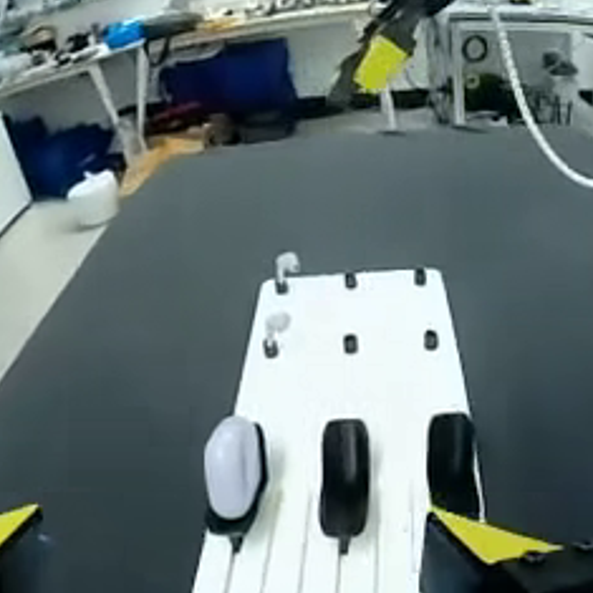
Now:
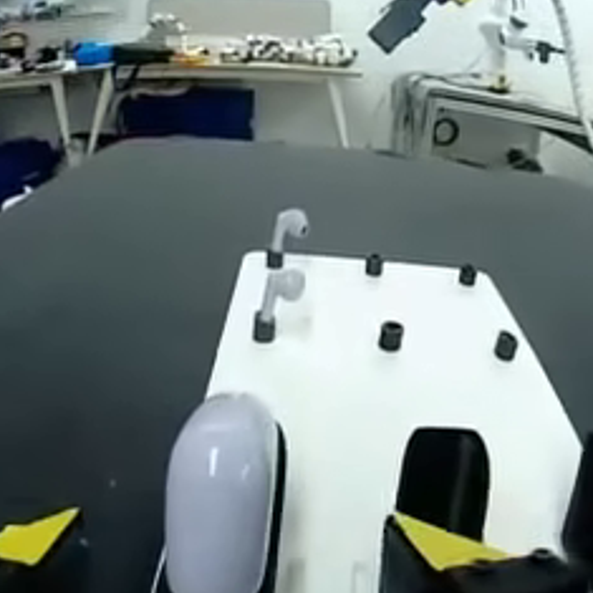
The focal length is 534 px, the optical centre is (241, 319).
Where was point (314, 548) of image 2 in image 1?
[288, 486]
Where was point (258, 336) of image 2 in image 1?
[268, 354]
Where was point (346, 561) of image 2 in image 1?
[304, 492]
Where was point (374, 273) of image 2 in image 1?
[352, 286]
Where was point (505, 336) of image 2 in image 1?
[429, 332]
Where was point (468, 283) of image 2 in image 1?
[420, 284]
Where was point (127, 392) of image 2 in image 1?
[191, 403]
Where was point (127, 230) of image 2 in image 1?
[179, 269]
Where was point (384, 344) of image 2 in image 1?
[344, 352]
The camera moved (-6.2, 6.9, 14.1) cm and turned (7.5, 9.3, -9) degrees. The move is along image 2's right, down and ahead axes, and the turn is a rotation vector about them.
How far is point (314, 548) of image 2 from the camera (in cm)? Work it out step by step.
Same point in image 1: (288, 486)
Lens distortion: too large to triangulate
Estimated depth: about 15.1 cm
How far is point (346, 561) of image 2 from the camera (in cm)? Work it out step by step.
Same point in image 1: (304, 492)
Lens distortion: too large to triangulate
Estimated depth: about 14.6 cm
